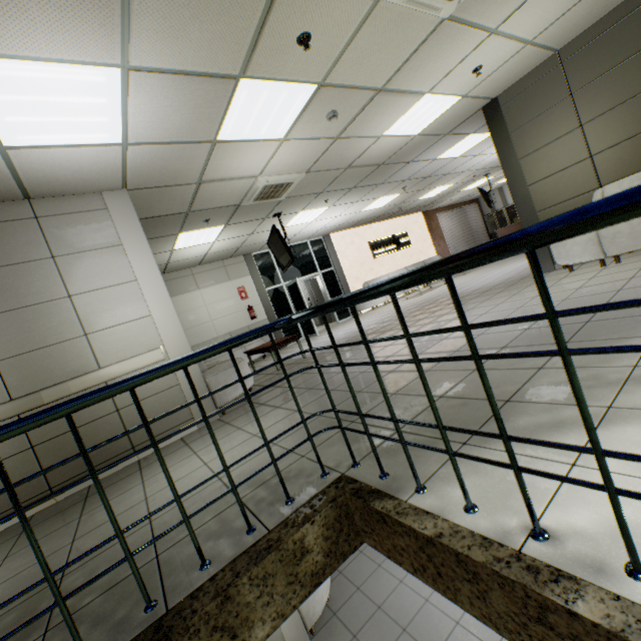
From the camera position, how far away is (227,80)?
3.07 m

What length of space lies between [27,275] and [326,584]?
233 inches

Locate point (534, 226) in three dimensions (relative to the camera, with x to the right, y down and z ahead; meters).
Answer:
(0.52, -0.23, 0.78)

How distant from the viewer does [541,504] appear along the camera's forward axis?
46.9 inches

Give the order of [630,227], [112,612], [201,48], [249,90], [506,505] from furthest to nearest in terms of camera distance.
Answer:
[630,227] > [249,90] > [201,48] > [112,612] > [506,505]

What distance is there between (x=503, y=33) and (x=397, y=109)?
146 centimetres

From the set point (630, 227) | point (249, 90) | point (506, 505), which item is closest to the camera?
point (506, 505)

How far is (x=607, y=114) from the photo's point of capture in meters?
4.73

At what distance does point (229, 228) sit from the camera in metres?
7.33

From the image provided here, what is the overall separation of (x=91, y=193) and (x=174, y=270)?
17.1 feet

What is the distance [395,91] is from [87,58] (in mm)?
3585

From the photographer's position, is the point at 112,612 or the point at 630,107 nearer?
the point at 112,612

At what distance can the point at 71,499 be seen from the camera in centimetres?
333

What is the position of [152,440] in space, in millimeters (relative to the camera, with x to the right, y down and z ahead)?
(-790, 563, 1509)

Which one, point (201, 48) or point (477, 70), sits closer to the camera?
point (201, 48)

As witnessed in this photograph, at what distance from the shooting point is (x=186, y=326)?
9.15 meters

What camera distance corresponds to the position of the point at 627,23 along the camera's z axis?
14.1ft

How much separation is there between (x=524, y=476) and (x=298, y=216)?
26.2 ft

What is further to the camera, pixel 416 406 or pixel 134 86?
pixel 134 86

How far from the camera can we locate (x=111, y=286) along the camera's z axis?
401 centimetres

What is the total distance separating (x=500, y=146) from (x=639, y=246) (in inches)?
114

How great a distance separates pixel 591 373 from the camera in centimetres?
196

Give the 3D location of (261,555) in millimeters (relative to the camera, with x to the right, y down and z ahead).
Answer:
(-270, 1083, 1478)
